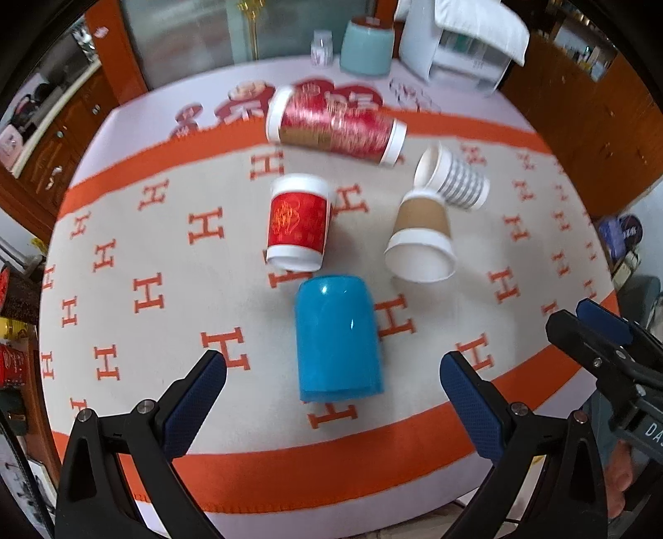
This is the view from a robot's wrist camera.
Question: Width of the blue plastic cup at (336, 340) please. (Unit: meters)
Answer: 0.071 meters

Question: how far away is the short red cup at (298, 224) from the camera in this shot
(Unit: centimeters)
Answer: 22.6 centimeters

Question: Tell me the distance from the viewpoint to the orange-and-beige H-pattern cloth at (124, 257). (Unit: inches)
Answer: 10.3 inches

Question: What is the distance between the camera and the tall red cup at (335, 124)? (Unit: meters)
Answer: 0.272 meters

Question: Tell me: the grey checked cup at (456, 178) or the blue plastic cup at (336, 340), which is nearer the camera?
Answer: the blue plastic cup

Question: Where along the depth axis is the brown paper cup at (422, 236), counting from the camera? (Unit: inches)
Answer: 8.8 inches

